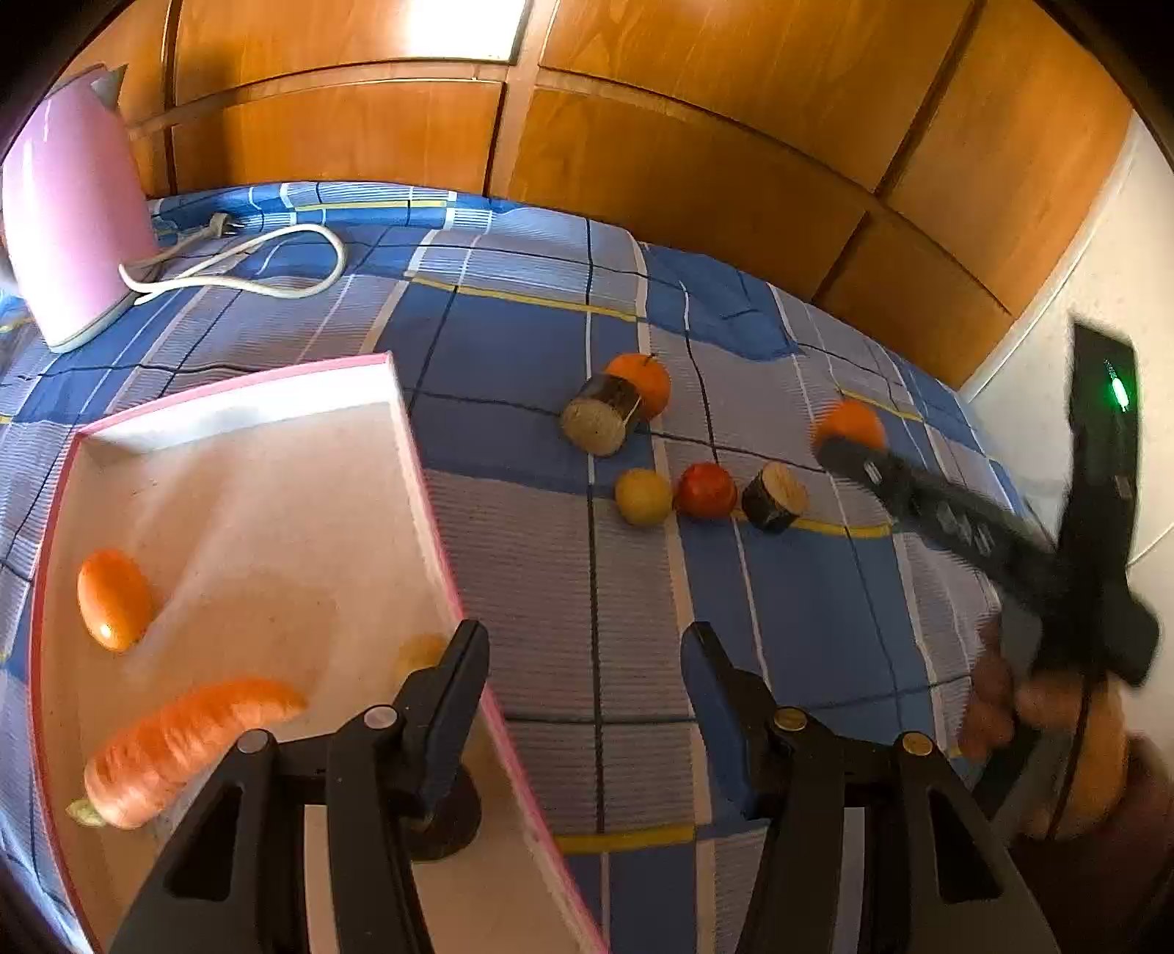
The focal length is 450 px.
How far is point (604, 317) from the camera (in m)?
0.301
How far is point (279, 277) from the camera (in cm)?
24.7
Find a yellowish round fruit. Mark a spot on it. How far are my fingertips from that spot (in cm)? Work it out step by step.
Where the fingertips would meet: pixel (582, 628), depth ≈ 13.1 cm
Yellowish round fruit: pixel (642, 492), depth ≈ 20.5 cm
Forward = object depth - fingertip depth = 20.5 - 13.1 = 7.4 cm
Right of the fingertips ≈ 2.7 cm
Down from the fingertips ≈ -4.3 cm
Straight-line distance = √(forward² + right² + down²) = √(7.4² + 2.7² + (-4.3)²) = 9.0 cm
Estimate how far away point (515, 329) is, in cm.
27.3
